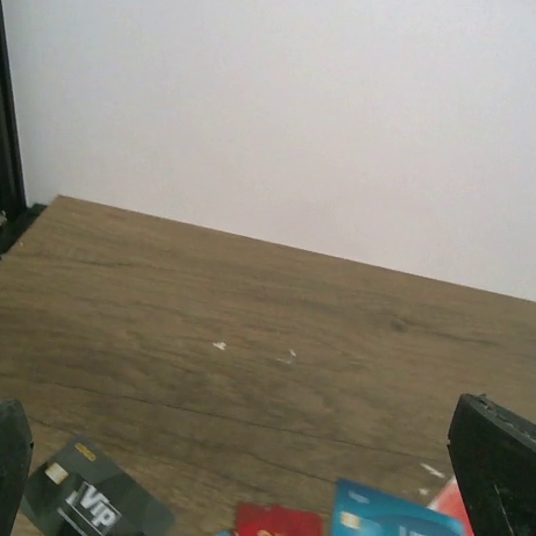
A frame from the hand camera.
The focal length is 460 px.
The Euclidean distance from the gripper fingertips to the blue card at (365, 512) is twenty-five centimetres.
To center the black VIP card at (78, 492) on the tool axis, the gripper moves ten centimetres left and seventeen centimetres down.
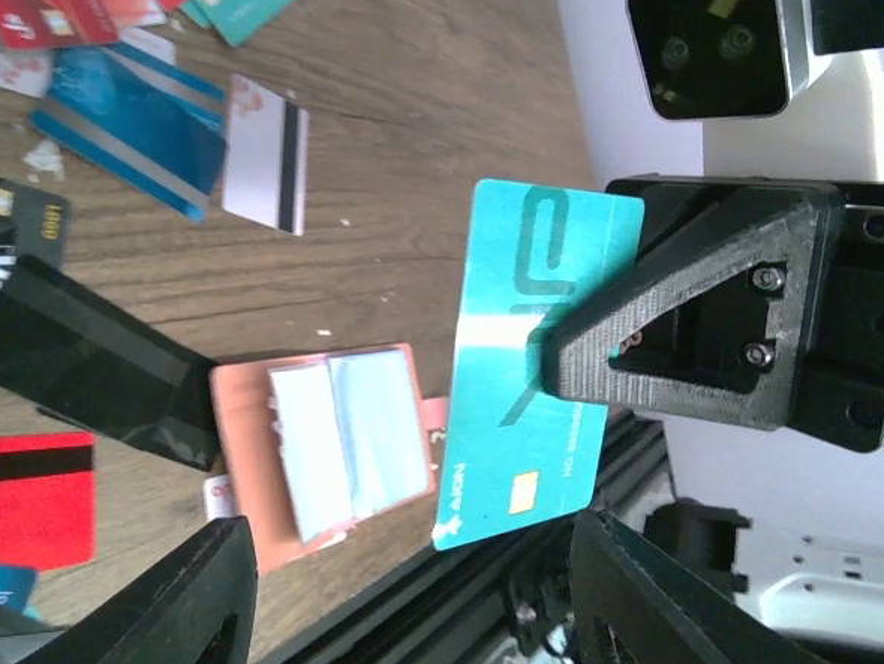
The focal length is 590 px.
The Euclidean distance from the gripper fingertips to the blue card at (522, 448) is six centimetres.
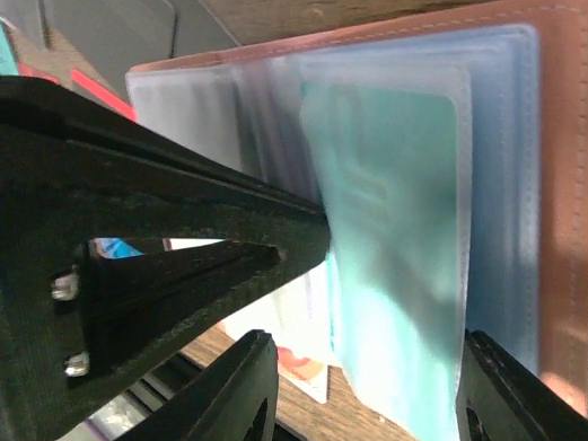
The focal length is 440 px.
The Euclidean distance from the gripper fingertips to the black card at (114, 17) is sixteen centimetres.
